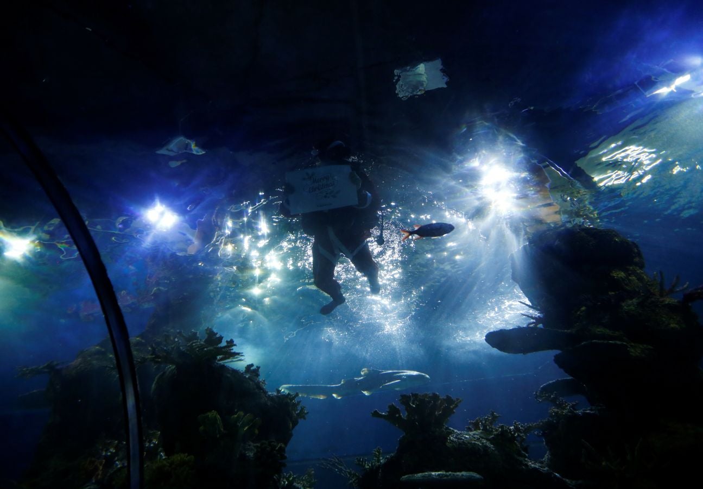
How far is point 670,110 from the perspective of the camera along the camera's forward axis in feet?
24.2

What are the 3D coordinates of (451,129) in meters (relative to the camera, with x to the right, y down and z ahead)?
(2.14, -2.46, 6.30)

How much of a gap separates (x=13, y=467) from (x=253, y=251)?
20607 mm

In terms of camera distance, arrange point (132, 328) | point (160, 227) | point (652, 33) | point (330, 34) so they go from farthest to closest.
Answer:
1. point (132, 328)
2. point (160, 227)
3. point (652, 33)
4. point (330, 34)

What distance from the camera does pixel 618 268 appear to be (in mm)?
7219

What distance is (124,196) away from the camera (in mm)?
7148

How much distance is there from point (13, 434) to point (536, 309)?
28977 mm

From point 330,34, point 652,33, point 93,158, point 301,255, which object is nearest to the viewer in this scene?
point 330,34

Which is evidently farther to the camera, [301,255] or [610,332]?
[301,255]

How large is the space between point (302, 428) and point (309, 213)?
30.5m

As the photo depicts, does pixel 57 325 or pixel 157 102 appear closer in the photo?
pixel 157 102

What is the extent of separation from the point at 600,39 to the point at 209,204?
29.2ft

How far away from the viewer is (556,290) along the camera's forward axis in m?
7.93

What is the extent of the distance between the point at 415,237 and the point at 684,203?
1162 cm

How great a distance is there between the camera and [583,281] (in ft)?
24.3

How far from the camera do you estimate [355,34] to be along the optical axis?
13.8 ft

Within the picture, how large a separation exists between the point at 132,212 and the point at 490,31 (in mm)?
9061

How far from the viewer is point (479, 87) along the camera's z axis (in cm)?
541

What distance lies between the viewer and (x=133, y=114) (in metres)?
5.04

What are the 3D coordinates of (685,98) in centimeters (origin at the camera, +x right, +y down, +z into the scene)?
(799, -349, 704)

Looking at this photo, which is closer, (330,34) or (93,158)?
(330,34)

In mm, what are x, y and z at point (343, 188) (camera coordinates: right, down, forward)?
(-131, -959, 5078)

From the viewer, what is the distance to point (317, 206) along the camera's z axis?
5129 millimetres
